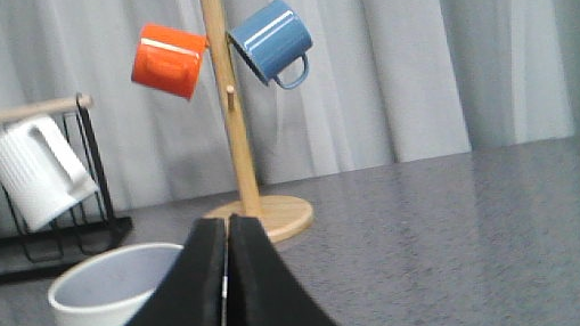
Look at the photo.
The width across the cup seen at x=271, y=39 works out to 7cm.
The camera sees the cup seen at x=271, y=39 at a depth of 60cm.
